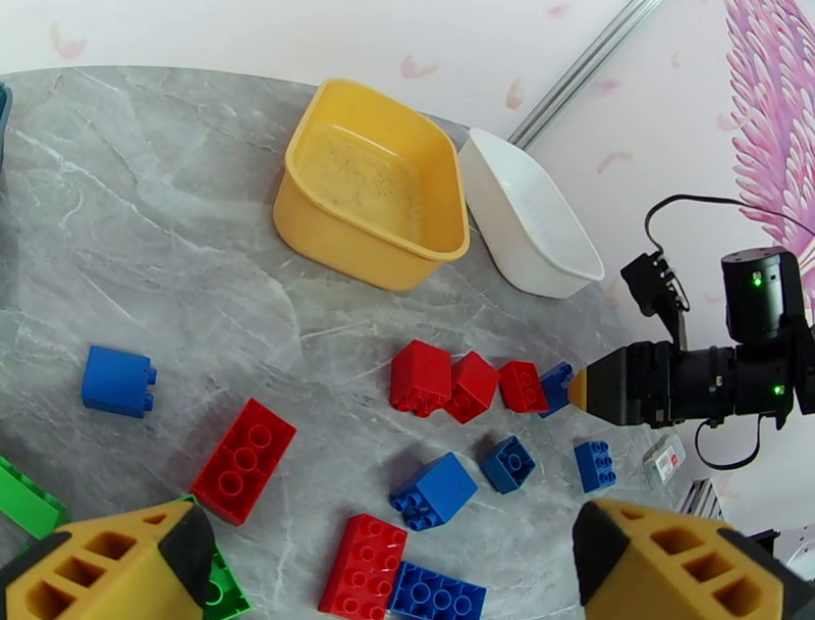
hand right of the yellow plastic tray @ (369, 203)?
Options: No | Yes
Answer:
Yes
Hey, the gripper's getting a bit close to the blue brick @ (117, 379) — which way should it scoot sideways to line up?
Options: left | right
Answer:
left
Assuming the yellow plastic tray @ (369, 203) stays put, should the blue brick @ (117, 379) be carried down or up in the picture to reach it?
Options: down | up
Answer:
up
